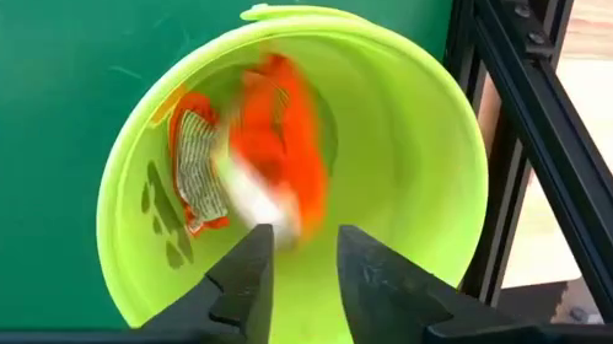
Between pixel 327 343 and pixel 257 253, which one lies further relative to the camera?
pixel 327 343

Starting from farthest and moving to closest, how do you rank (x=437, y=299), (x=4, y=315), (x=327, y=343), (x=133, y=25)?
(x=4, y=315)
(x=133, y=25)
(x=327, y=343)
(x=437, y=299)

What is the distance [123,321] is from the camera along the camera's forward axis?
0.257 meters

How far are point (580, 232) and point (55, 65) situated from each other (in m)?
0.263

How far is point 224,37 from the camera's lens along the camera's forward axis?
0.116 meters

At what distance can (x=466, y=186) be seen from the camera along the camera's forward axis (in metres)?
0.166

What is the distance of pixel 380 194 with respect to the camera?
22.1 centimetres

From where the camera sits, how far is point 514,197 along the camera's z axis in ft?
0.973

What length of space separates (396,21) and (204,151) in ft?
0.459

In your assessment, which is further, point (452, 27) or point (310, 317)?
point (452, 27)

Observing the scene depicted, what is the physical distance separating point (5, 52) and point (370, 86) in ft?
0.604

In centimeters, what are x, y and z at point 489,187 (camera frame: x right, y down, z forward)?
(13.1, 1.1, 29.7)

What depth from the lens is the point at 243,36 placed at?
0.382 ft

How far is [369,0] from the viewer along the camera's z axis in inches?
9.38

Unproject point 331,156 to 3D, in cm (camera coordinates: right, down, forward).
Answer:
(1.5, -1.0, 25.6)

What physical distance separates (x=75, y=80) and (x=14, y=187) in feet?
0.233

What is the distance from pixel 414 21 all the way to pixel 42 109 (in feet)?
0.725

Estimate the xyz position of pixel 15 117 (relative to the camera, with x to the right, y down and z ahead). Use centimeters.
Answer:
(-15.6, -2.9, 20.2)

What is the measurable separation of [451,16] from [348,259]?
8.44 inches

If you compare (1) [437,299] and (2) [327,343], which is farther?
(2) [327,343]

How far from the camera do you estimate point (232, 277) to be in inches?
2.89

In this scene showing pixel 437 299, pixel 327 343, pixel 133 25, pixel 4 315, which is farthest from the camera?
pixel 4 315

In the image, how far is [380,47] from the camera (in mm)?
135
